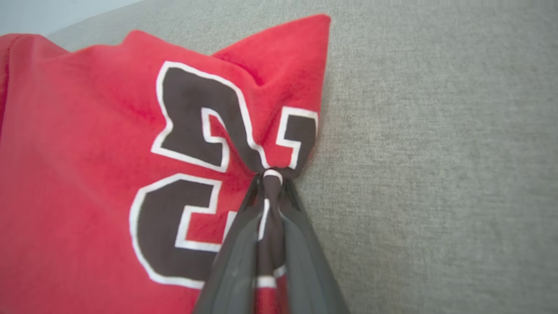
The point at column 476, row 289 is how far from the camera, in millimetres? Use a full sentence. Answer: The range from the camera to the point at column 476, row 289 is 65 mm.
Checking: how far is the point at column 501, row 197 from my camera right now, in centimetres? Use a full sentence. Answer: The range from the camera to the point at column 501, row 197 is 7.5 cm.
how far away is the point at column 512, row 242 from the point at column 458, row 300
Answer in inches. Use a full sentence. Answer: The point at column 458, row 300 and the point at column 512, row 242 sit about 1.1 in from each other.
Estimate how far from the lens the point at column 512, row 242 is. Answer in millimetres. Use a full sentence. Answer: The point at column 512, row 242 lies at roughly 68 mm from the camera.
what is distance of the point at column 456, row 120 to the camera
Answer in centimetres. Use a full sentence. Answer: The estimated depth of the point at column 456, row 120 from the camera is 9.1 cm.
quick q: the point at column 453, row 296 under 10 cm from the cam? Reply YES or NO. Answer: YES
